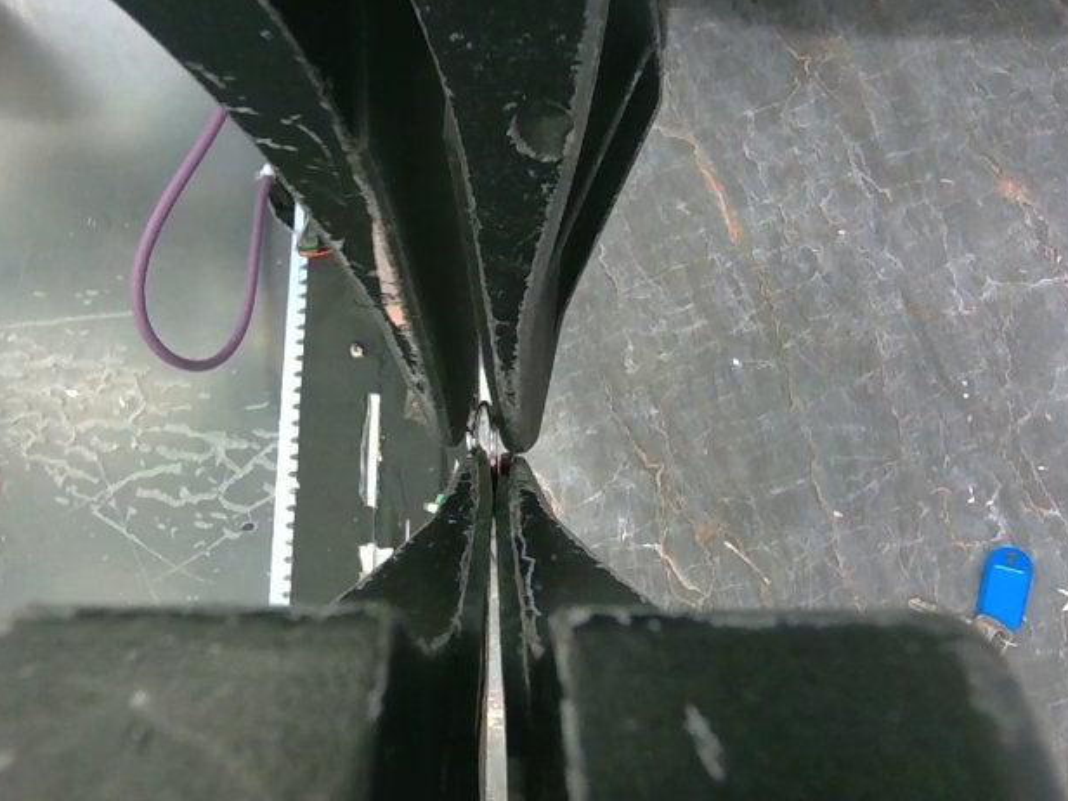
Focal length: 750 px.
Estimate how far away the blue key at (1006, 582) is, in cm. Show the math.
Physical size ≈ 4.0 cm
Edges: (997, 619), (1015, 548)
Apparent size = √((1015 − 997)² + (619 − 548)²) = 73 px
Depth = focal length × physical size / apparent size = 750 × 4.0 / 73 = 41.1 cm
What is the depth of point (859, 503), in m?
0.43
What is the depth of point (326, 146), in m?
0.10
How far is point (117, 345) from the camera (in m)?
0.52
